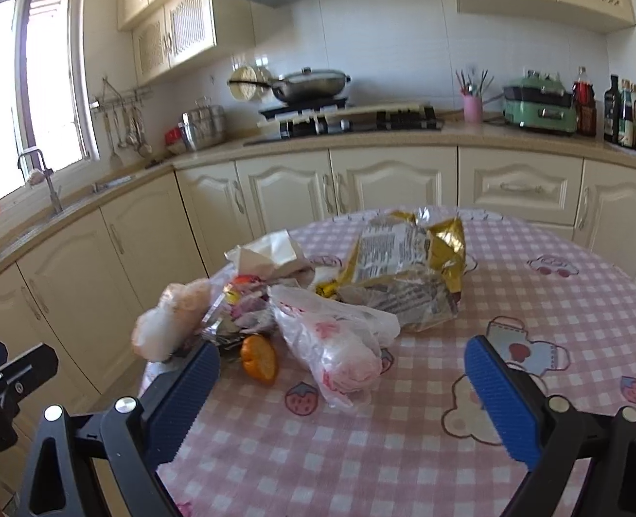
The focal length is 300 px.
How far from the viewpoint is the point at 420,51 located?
105.6cm

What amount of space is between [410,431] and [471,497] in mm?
64

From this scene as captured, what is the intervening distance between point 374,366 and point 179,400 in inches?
5.36

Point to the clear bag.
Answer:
(338, 339)

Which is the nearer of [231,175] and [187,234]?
[231,175]

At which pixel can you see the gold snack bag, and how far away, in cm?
[411, 266], 26.2 cm

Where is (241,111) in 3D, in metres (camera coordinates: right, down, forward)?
(-0.465, -0.864, 1.591)

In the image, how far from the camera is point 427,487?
0.422 feet

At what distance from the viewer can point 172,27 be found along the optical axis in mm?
1147

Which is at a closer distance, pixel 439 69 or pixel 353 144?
pixel 353 144

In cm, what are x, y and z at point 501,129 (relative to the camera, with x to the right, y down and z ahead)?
(58.4, -41.9, 77.2)

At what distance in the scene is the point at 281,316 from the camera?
208mm

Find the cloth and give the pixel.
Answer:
(435, 466)

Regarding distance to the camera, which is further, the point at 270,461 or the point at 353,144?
the point at 353,144

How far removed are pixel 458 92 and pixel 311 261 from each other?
118.8cm

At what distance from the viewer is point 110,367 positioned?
3.297 ft

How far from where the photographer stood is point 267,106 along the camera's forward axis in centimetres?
151.4

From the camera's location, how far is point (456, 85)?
106.7cm

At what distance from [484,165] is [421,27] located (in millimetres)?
820

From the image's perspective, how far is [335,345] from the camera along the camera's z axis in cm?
18.2
